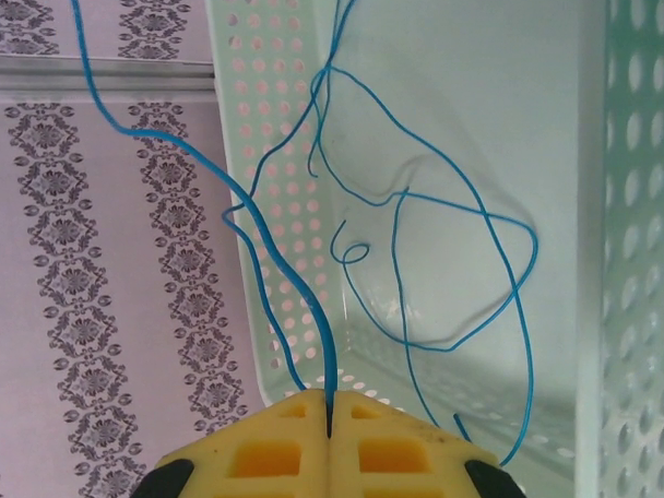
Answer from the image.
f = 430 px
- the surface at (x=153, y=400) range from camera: 51.9cm.
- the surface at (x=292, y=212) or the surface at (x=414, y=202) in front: The surface at (x=414, y=202).
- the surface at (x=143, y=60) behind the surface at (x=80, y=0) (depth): 12.1cm.
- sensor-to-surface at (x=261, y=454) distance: 7.2cm.
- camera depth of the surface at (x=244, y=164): 30.2cm.
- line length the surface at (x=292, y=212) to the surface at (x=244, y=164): 5.0cm.
